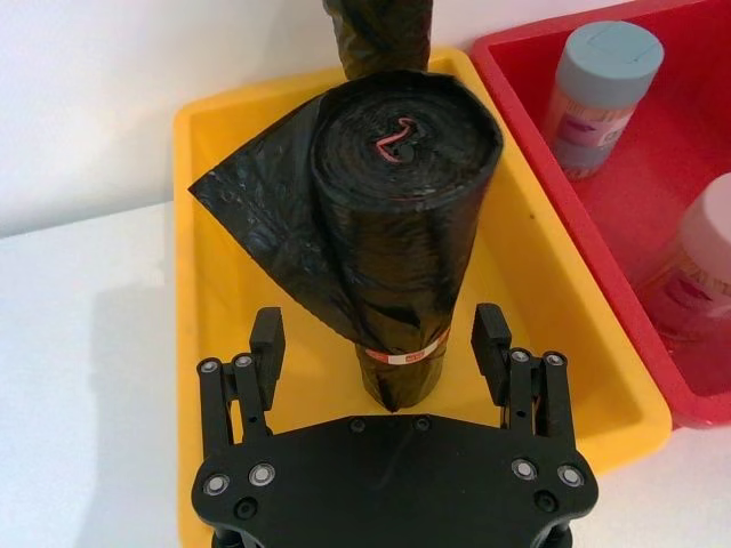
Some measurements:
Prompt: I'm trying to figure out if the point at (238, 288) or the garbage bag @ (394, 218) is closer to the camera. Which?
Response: garbage bag @ (394, 218)

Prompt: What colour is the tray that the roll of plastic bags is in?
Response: The tray is yellow.

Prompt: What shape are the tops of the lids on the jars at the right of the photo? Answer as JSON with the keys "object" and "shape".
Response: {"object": "jar lids", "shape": "round"}

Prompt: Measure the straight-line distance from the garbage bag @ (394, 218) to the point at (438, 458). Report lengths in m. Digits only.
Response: 0.056

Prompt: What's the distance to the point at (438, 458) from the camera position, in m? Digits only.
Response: 0.105

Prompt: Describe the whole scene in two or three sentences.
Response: A black gripper is positioned over a yellow tray holding a roll of black plastic bags with a loose flap, and another black plastic item is partly visible behind it. To the right is a red tray with two lidded containers, one with a grey-blue lid and one with a pink lid. The trays sit on a white surface next to a white wall.

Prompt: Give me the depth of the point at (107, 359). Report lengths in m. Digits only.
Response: 0.275

